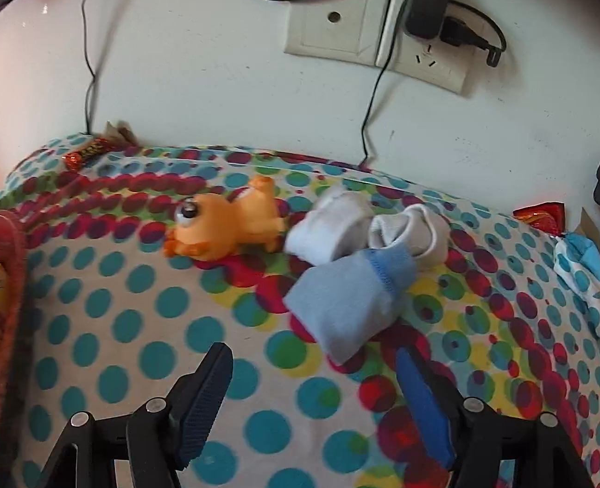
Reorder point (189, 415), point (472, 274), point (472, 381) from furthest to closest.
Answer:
point (472, 274) → point (472, 381) → point (189, 415)

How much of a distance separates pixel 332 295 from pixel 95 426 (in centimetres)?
12.1

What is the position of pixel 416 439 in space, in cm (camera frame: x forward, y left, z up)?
(11.9, -6.3, -10.6)

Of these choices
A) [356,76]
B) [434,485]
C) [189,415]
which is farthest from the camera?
[356,76]

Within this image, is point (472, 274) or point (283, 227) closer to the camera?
point (283, 227)

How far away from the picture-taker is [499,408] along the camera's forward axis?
12.8 centimetres

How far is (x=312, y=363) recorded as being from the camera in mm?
150

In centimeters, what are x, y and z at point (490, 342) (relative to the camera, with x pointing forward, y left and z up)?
(16.4, -13.8, -6.8)

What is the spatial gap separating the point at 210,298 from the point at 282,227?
65 millimetres

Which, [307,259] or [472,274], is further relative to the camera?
[472,274]

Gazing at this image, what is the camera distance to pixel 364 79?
0.231m

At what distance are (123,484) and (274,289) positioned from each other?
6.11 inches

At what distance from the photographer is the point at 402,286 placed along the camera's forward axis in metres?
0.138

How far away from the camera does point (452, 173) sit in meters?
0.275

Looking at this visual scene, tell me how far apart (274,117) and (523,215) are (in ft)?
1.035

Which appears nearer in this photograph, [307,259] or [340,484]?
[340,484]

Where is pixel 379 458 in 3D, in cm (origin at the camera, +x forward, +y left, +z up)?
(11.3, -4.1, -11.0)

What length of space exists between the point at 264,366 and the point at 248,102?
25.0cm

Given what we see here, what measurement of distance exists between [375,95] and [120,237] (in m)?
0.259

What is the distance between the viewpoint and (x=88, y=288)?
16.8cm

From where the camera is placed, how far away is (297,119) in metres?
0.275

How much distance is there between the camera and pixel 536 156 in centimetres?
22.6

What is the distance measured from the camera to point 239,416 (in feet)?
0.412
